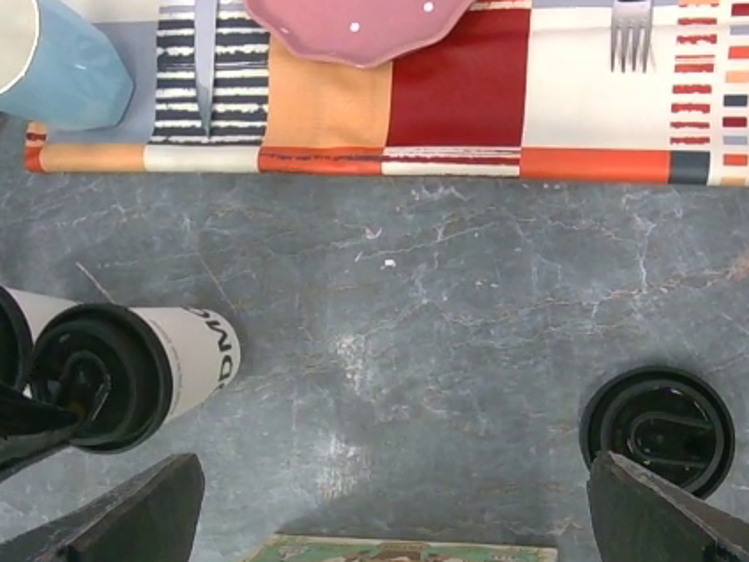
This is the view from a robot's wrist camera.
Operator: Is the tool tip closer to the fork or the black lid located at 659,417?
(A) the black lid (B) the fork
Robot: A
